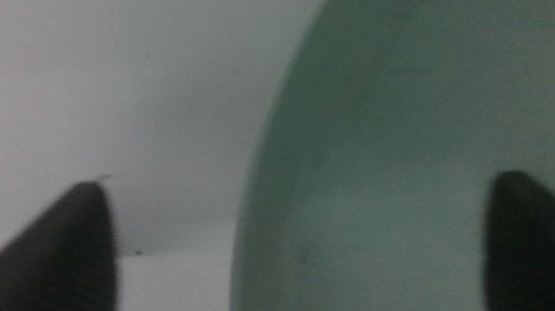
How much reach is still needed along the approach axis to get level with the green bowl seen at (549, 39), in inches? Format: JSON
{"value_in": 1.3}

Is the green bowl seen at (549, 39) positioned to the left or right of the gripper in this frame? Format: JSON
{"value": "right"}

